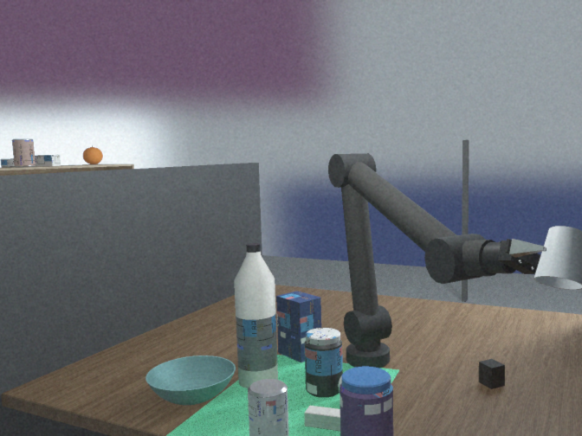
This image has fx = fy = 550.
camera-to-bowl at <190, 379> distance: 48.4 inches
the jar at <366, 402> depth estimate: 33.7 inches
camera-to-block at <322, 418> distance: 39.5 inches
